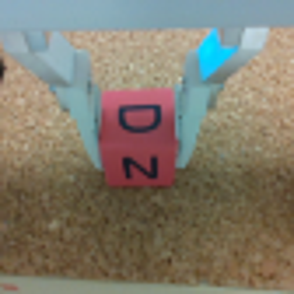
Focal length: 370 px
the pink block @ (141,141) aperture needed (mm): 33
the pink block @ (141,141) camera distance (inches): 6
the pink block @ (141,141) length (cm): 5
